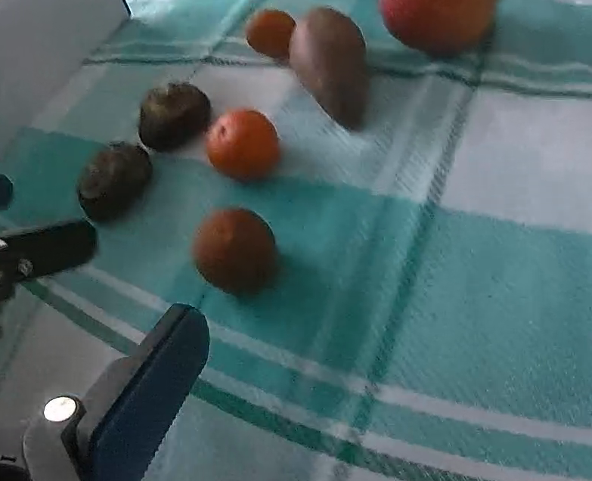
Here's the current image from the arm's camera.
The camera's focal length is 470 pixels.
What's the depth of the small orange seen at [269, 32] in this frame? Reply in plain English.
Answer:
Around 24.9 cm.
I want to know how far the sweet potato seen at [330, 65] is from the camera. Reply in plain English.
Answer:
The sweet potato seen at [330, 65] sits about 20.4 cm away.
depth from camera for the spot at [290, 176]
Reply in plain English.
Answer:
Roughly 20.4 cm from the viewpoint.
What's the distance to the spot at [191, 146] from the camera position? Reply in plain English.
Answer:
Depth: 23.9 cm.
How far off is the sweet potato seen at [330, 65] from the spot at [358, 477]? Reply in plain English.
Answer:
Around 17.1 cm.
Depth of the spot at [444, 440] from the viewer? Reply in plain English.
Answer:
Close to 12.7 cm.
